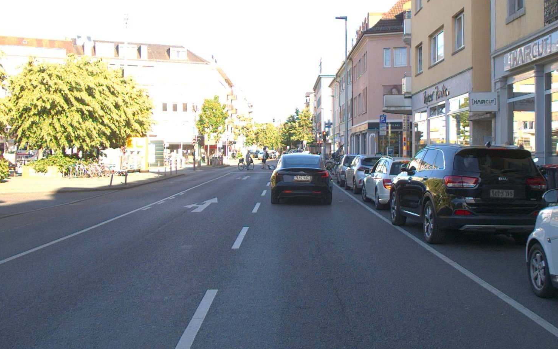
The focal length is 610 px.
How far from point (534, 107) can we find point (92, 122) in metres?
26.0

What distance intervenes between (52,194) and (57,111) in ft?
36.4

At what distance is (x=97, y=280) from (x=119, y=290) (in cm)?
58

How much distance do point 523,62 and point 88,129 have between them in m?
26.1

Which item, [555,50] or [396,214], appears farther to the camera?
[555,50]

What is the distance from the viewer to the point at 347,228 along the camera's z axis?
1271 cm

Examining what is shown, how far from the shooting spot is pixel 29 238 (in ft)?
37.8

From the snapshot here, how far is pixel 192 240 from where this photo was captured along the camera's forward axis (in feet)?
35.8

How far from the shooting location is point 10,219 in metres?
15.7

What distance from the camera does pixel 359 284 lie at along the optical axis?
23.3 feet

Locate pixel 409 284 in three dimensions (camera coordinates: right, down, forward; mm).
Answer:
(1534, 1232, 7220)

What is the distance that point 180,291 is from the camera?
694 centimetres

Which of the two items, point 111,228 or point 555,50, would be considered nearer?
point 111,228

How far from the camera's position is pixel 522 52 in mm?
17271

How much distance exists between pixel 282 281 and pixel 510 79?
14883 millimetres

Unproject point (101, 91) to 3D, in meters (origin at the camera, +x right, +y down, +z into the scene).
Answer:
(-10.94, -4.90, 38.08)

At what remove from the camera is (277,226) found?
506 inches

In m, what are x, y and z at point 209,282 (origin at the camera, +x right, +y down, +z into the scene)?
(-0.81, 1.21, 7.29)

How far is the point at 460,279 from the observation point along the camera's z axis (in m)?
7.52

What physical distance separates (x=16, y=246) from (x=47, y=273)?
121 inches

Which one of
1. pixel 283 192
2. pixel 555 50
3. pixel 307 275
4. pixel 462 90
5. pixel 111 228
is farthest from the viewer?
pixel 462 90

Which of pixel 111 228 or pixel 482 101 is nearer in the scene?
pixel 111 228

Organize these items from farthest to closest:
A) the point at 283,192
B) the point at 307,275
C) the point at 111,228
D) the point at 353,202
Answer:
1. the point at 353,202
2. the point at 283,192
3. the point at 111,228
4. the point at 307,275
